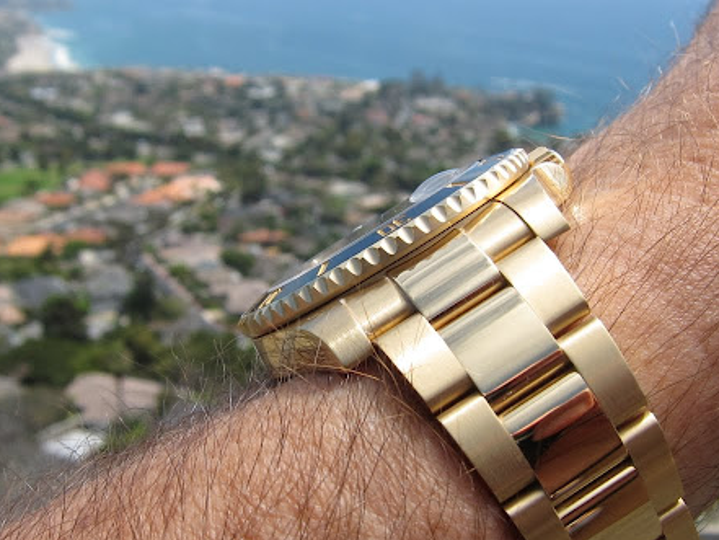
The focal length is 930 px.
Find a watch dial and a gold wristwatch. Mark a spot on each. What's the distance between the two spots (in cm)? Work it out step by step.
Watch dial: pixel (377, 235), depth ≈ 11.4 cm
Gold wristwatch: pixel (519, 398), depth ≈ 10.5 cm
Offset across the image ≈ 2.4 cm
Depth offset = 11.4 - 10.5 = 0.9 cm
Straight-line distance = sqrt(offset across the image^2 + depth offset^2) = sqrt(2.4^2 + 0.9^2) = 2.6 cm
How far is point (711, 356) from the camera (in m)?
0.110
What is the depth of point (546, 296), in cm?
10.7
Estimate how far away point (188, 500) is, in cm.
10.9
